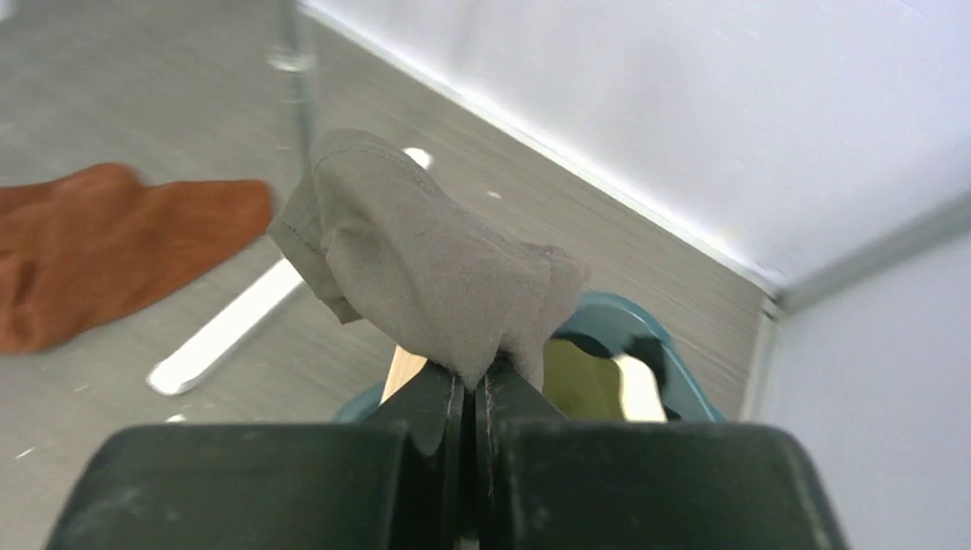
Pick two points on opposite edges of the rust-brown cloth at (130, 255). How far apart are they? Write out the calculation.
Actual size ≈ 14.6 cm
Edges: (109, 164), (143, 307)
Apparent size = √((143 - 109)² + (307 - 164)²) = 147 px
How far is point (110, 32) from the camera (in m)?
0.599
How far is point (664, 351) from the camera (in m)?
0.494
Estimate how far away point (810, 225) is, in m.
0.625
